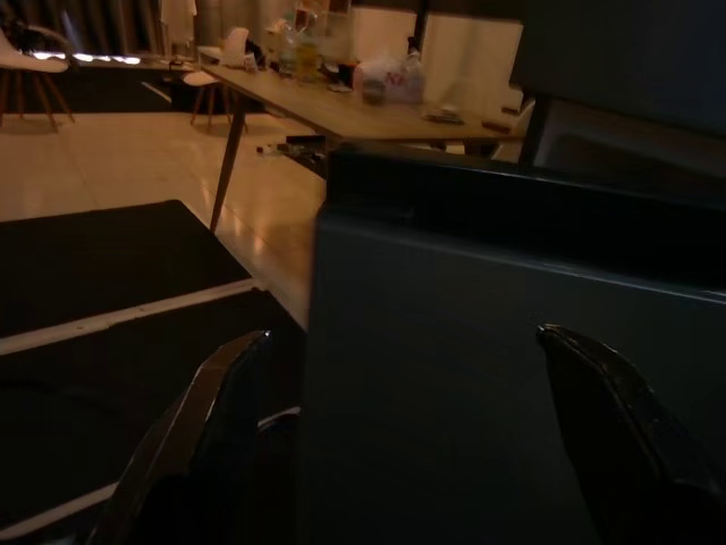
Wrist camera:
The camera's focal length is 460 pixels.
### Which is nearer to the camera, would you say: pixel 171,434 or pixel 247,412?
Pixel 171,434.

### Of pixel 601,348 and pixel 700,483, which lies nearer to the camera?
Pixel 700,483.

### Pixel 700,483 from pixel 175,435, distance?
0.077 m.

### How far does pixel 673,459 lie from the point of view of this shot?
0.068 m.

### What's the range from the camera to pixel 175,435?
0.072 m.

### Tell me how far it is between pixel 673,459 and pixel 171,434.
0.076 m.

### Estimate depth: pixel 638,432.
0.073 m.

